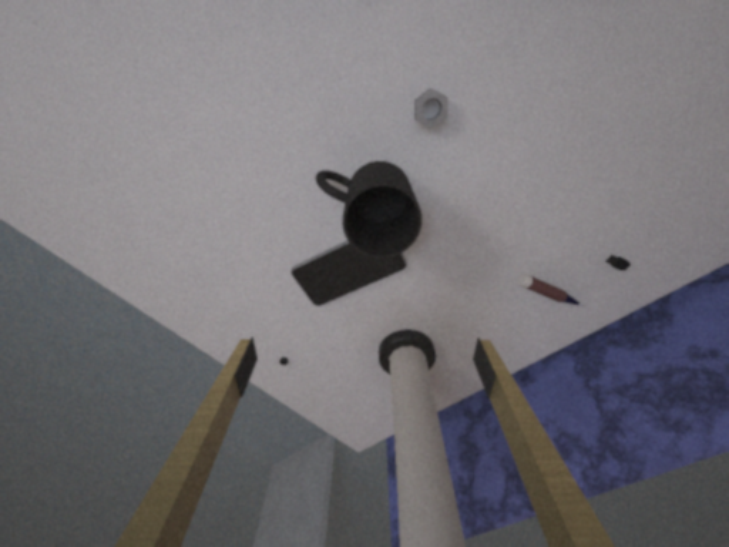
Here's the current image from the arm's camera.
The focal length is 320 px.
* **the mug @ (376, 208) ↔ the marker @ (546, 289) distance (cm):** 25.6
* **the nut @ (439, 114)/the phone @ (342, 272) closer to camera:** nut
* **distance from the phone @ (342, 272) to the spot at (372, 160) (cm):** 15.1
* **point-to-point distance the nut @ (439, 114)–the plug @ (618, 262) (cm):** 31.2
